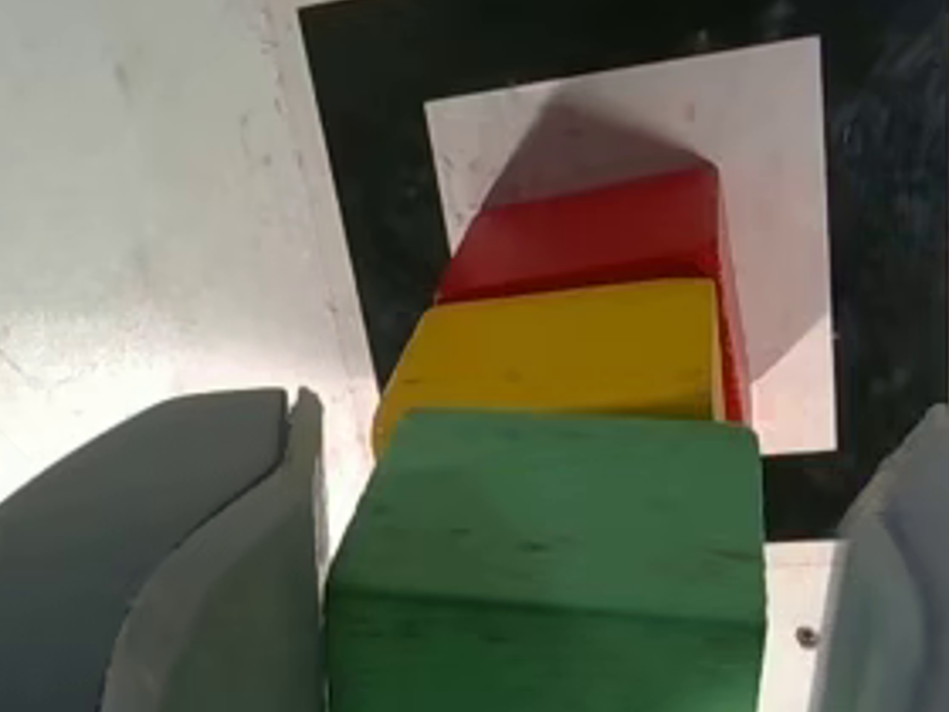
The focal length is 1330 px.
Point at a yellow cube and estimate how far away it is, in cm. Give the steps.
Position in the image: (598, 350)
Edge pixels: (392, 379), (715, 346)
Size in pixels = √((715 - 392)² + (379 - 346)²) = 325 px
Real size ≈ 4.1 cm
Distance = focal length · real size / size in pixels = 1330 · 4.1 / 325 = 16.8 cm
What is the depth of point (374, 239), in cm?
23.2
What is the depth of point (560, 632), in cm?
10.9
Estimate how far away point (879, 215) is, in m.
0.208
